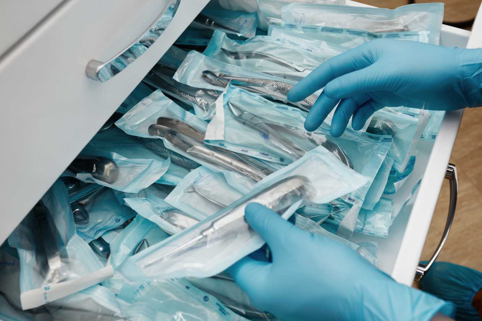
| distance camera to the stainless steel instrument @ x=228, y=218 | 40.9 centimeters. |
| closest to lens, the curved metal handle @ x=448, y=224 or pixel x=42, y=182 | Pixel x=42, y=182. |
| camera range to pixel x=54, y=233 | 46.6 centimeters. |
